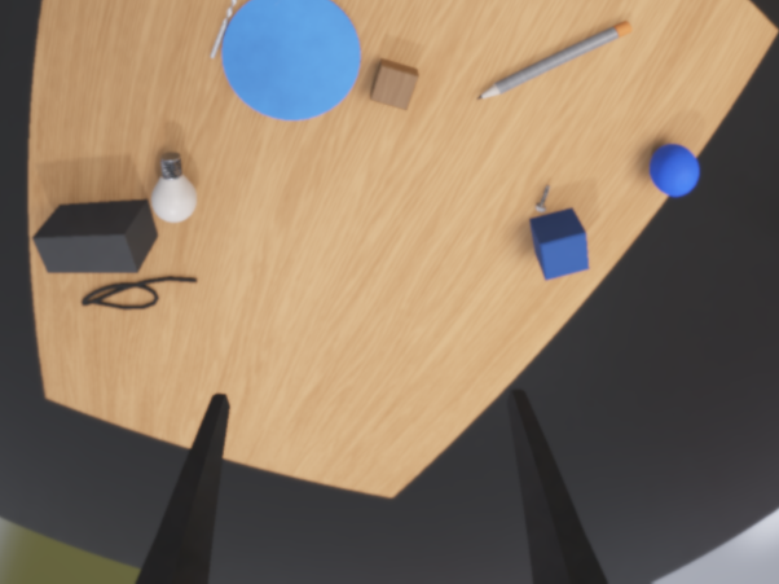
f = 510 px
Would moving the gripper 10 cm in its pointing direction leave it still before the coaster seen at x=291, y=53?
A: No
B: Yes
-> B
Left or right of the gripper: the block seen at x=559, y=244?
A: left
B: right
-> B
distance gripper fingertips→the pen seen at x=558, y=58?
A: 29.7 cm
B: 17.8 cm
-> A
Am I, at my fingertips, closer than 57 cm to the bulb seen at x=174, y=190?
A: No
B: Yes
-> B
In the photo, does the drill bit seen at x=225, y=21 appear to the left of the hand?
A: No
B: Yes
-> B
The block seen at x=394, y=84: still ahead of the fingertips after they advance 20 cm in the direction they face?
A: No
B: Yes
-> B
